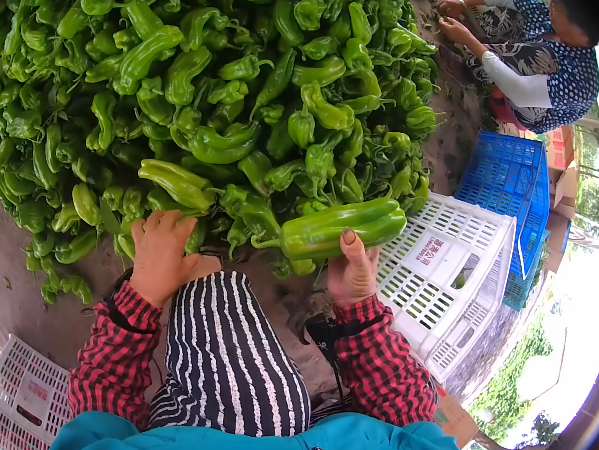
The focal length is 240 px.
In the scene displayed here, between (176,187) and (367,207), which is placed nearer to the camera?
(367,207)

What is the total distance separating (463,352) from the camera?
691mm

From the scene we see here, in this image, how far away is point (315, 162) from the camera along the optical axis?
36.4 cm

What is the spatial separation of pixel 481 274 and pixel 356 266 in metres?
0.361

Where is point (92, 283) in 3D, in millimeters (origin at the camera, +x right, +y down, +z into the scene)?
(-505, 144, 413)

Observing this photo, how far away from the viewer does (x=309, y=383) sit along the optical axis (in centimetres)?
80.2

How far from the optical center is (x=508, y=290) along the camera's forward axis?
3.692ft

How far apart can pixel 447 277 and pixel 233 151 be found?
0.508 metres

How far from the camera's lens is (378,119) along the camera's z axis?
52.9cm

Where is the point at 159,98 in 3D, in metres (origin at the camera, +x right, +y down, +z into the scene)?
(-0.208, -0.193, 0.281)

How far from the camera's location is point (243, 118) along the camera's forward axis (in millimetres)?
378

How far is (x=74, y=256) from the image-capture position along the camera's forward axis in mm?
346

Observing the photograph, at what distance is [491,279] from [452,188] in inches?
14.62

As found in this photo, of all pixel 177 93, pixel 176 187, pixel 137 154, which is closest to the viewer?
pixel 177 93

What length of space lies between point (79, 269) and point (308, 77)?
661 mm

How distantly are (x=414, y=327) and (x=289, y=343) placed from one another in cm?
42.1

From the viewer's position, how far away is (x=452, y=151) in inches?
28.04

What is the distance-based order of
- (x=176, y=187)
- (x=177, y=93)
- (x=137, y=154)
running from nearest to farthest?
1. (x=177, y=93)
2. (x=176, y=187)
3. (x=137, y=154)

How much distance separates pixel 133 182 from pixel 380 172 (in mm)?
505

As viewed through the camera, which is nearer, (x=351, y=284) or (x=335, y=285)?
(x=351, y=284)

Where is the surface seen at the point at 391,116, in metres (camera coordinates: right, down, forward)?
(0.238, -0.276, 0.541)

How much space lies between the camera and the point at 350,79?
437 mm

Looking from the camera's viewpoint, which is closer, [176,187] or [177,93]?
[177,93]
